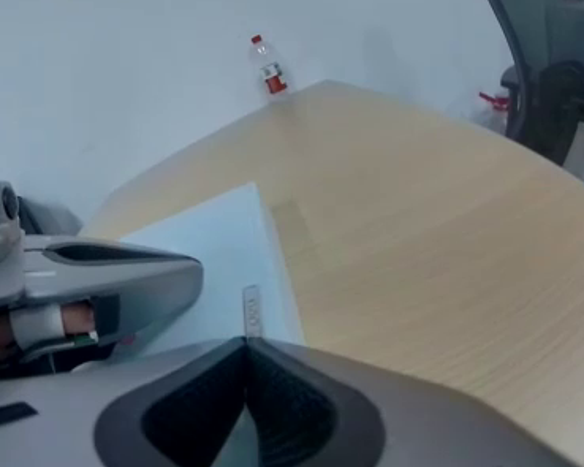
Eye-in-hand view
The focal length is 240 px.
(1) Distance, the surface at column 402, row 41 to the surface at column 100, row 307? Reply in plain English.
Solution: Roughly 113.3cm.
(2) please estimate depth for the surface at column 135, row 10
Reply in plain English.
Solution: Its depth is about 48.6cm.
(3) From the camera's point of view, is the surface at column 407, row 89 or the surface at column 108, row 70 farther away? Reply in plain English.
Solution: I think the surface at column 407, row 89.
(4) Depth of the surface at column 402, row 41 from the viewer? Reply in plain English.
Solution: Close to 73.9cm.
(5) What's the depth to the surface at column 434, row 30? Reply in plain English.
Solution: It's about 72.2cm away.
